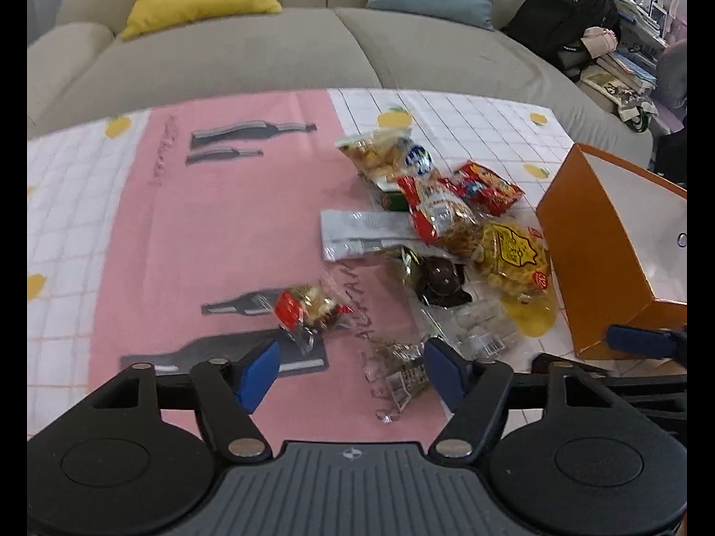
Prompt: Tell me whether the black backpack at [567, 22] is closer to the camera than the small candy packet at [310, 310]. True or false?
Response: false

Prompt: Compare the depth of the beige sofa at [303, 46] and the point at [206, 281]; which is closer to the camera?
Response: the point at [206, 281]

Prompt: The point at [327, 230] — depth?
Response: 341 millimeters

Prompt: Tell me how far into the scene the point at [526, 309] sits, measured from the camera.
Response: 325 millimeters

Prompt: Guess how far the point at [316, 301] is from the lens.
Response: 274 millimeters

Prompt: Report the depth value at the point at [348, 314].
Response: 298 millimeters

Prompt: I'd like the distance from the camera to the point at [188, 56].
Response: 567 millimeters

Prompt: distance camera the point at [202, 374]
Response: 88 millimeters

